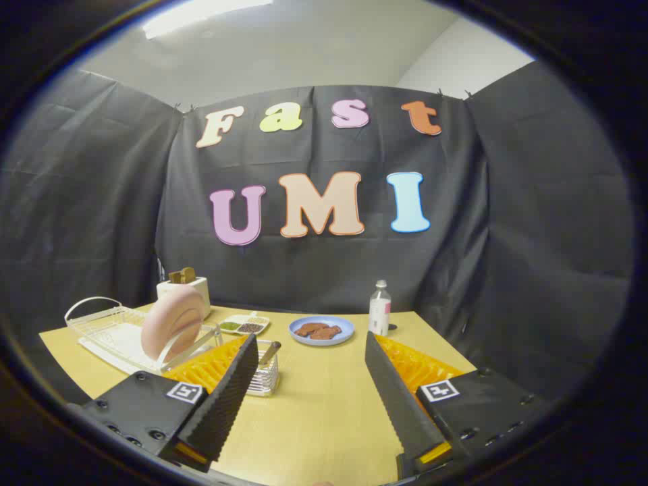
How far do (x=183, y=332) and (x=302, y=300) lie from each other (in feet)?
2.187

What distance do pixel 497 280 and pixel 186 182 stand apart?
1622 millimetres

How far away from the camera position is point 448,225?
0.830 m

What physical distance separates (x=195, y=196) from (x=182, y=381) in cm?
116.2

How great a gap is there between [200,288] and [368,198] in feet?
2.617

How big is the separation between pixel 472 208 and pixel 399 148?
1.528 ft

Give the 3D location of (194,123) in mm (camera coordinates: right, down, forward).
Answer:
(-812, -891, 1027)

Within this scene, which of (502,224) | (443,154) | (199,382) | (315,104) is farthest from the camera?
(315,104)

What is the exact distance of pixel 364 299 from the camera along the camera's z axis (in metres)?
0.905

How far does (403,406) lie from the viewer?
6.1 cm

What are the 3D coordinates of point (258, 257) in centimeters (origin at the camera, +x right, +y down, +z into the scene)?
(-30.0, 7.4, 97.5)

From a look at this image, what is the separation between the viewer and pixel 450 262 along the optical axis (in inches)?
32.98

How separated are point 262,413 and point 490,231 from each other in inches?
43.11

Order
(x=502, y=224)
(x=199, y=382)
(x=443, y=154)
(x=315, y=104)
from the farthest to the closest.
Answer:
(x=315, y=104) > (x=443, y=154) > (x=502, y=224) > (x=199, y=382)

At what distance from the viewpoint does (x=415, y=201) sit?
2.902ft

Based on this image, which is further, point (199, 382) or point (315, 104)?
point (315, 104)

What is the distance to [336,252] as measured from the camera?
937mm

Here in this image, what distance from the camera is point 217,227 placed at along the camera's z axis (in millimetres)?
994

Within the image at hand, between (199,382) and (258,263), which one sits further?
(258,263)

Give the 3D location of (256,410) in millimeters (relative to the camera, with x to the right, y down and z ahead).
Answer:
(-115, 330, 260)

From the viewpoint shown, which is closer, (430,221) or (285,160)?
(430,221)

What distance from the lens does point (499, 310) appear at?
2.231ft

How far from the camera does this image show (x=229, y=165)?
3.288ft
